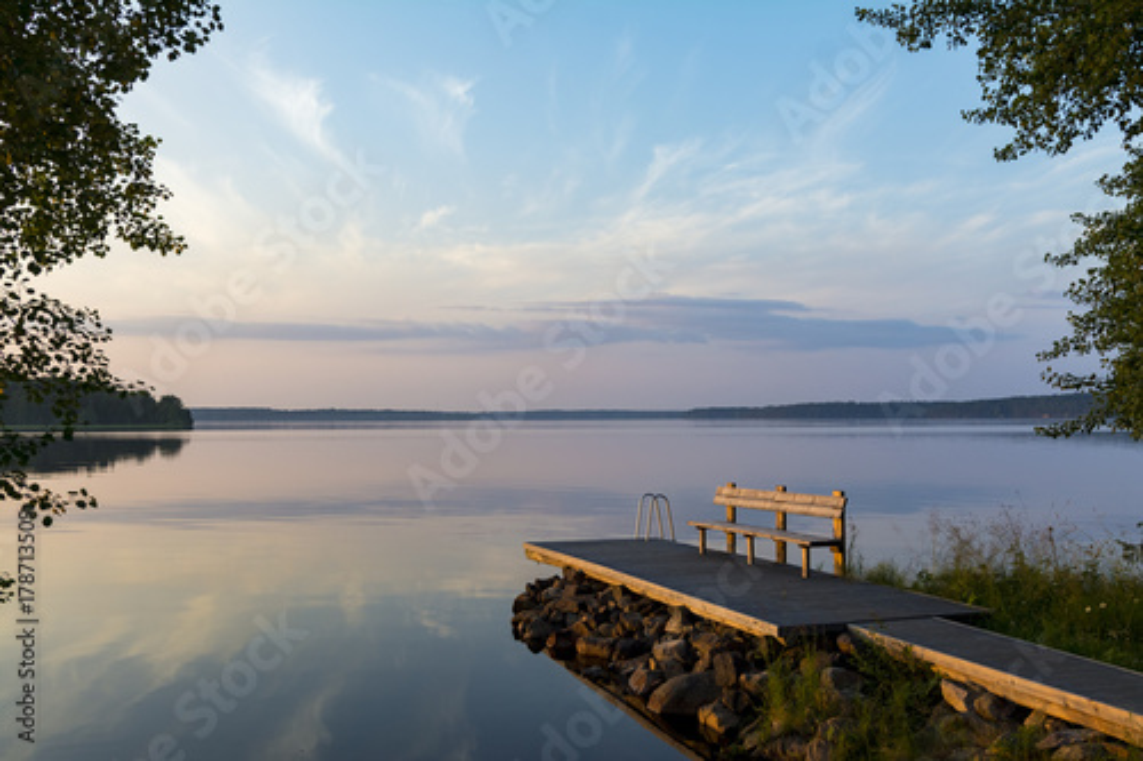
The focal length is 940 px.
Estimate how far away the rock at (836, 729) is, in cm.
828.9
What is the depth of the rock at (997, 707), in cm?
776.6
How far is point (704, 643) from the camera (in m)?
10.922
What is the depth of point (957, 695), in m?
8.016
